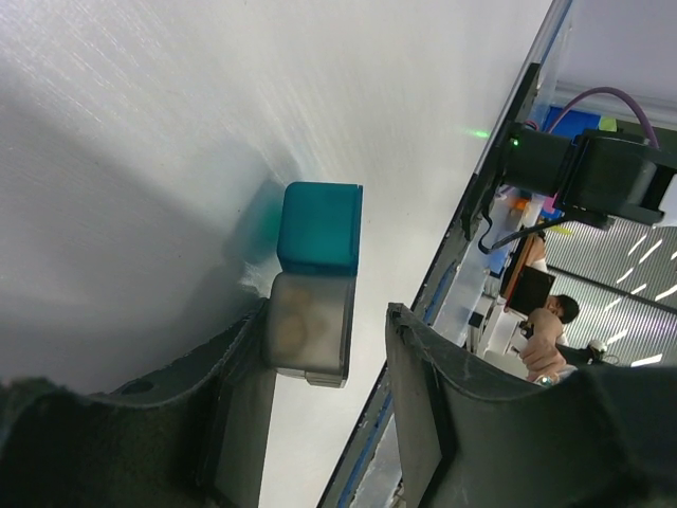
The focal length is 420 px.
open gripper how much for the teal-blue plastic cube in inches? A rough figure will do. 1
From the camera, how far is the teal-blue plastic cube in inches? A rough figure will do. 5
